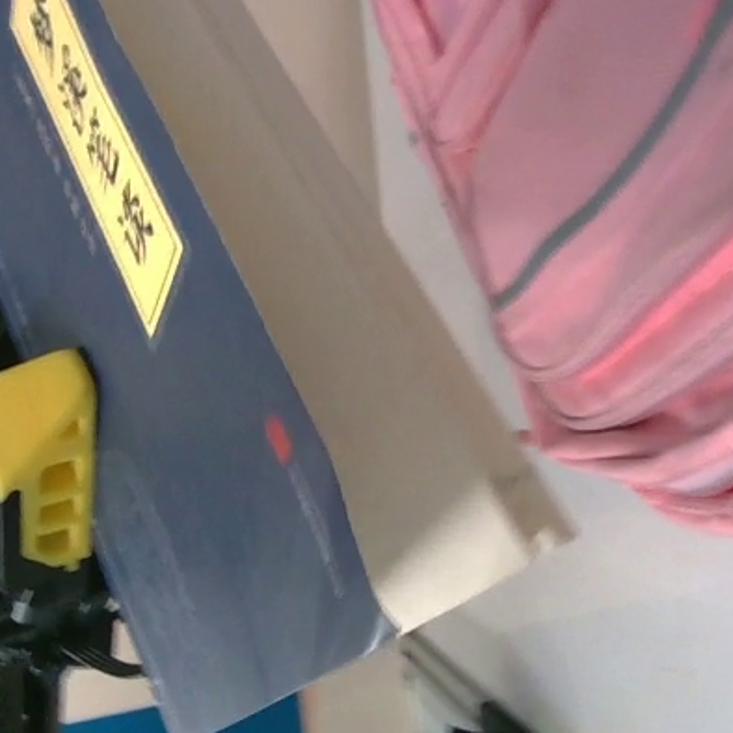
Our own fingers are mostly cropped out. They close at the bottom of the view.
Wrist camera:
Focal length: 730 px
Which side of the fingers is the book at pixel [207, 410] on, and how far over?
1.3 in left.

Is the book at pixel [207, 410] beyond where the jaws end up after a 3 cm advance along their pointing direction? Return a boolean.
True

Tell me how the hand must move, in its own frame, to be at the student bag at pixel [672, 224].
3.9 in right, 1.1 in up, 7.3 in forward.

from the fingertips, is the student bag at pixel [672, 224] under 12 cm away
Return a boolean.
False

